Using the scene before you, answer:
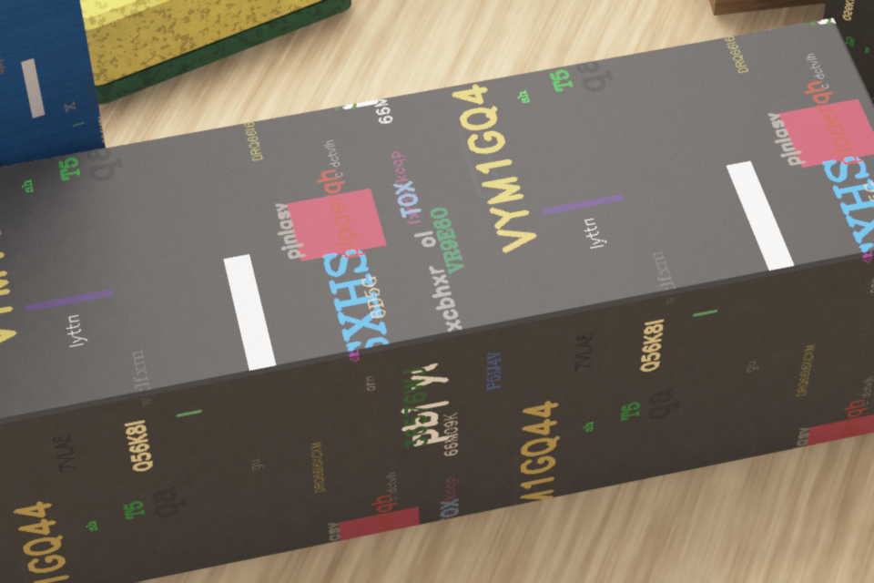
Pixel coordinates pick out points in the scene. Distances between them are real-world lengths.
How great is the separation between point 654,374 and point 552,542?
4.8 centimetres

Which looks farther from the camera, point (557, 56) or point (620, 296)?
point (557, 56)

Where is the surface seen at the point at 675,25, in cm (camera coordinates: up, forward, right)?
(6.8, 62.5, 6.1)

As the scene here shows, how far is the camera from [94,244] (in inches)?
19.49

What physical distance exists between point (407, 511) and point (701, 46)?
0.119 meters

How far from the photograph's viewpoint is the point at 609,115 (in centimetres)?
51.6

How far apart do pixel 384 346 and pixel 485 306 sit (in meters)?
0.022

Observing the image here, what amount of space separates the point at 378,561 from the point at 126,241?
9.1 cm

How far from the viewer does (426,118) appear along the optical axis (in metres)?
0.515

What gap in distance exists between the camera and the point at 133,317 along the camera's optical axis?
48.3 centimetres

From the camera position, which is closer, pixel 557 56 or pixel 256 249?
pixel 256 249

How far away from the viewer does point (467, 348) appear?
485mm

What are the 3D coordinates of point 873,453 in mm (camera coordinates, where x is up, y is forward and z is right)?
(-36, 542, 97)

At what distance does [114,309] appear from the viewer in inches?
19.08

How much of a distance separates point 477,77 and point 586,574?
0.148 m

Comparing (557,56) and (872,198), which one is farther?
(557,56)

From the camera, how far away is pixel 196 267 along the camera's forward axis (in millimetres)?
491

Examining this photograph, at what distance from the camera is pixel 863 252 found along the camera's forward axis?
492 mm

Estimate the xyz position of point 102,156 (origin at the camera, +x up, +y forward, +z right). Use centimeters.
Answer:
(2.8, 51.0, -7.0)

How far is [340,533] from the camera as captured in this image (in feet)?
1.726

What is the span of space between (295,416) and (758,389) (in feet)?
0.336
